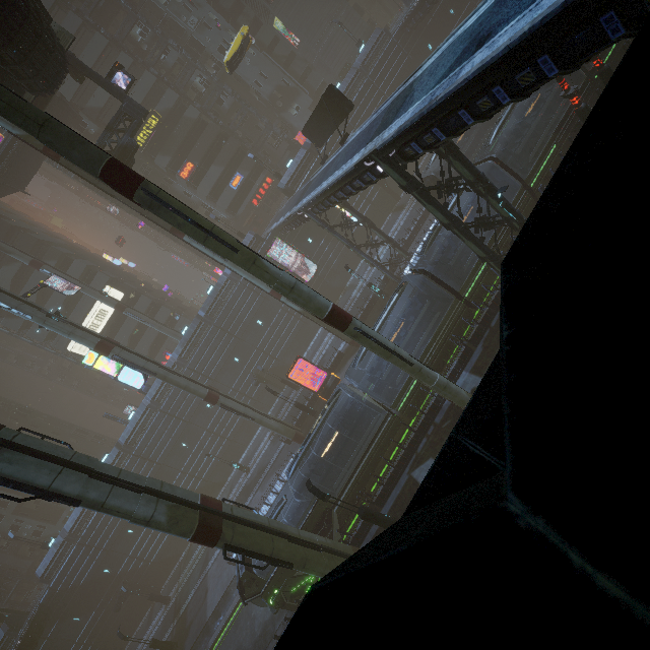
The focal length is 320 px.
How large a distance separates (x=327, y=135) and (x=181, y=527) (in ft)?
89.0

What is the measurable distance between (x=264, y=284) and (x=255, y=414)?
461 inches

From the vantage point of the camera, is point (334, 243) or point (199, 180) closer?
point (334, 243)

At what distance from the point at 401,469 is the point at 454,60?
19091 mm

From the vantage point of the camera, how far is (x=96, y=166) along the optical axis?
404 inches

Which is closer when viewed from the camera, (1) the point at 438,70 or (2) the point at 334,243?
(1) the point at 438,70

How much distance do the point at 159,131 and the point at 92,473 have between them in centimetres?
4532

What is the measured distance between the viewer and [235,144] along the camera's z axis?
4562cm

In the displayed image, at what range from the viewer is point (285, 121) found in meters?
50.5

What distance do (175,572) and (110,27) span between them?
72.0 meters

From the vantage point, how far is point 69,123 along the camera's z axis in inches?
1558

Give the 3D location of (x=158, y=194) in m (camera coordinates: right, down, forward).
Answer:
(-5.58, -4.38, 10.91)

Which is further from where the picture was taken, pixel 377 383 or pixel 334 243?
pixel 334 243

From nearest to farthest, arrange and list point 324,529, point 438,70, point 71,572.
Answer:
point 438,70
point 324,529
point 71,572

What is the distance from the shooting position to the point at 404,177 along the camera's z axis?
49.4 ft

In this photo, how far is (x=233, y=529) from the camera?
46.0 feet

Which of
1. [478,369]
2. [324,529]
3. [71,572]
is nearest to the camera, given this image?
[478,369]

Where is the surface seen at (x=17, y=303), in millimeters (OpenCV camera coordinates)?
(-21609, -1536, 22859)

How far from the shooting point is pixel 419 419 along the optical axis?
19.7 metres

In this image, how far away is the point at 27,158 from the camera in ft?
121

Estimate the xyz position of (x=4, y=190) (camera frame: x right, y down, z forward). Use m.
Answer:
(-36.88, -15.49, 37.41)

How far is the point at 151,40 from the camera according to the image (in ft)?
142

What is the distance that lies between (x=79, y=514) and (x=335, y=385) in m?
34.7
